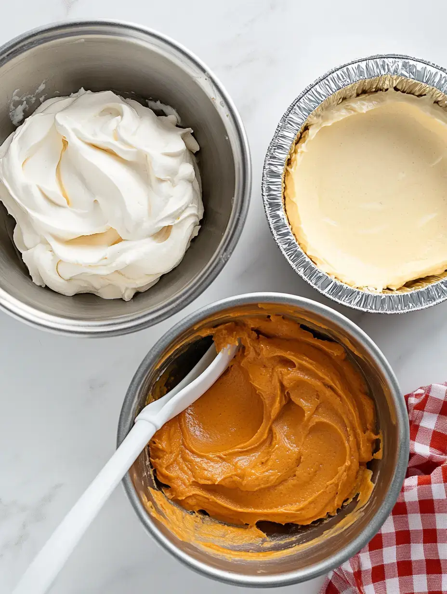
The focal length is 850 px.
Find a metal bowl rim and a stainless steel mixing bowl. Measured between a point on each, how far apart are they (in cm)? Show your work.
Metal bowl rim: at (400, 423), depth ≈ 65.8 cm
Stainless steel mixing bowl: at (381, 468), depth ≈ 69.0 cm
Offset across the image ≈ 4.3 cm
Depth offset = 69.0 − 65.8 = 3.2 cm
Straight-line distance = √(offset across the image² + depth offset²) = √(4.3² + 3.2²) = 5.4 cm
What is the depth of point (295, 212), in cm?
71.9
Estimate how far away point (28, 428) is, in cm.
79.5
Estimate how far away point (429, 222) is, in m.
0.746
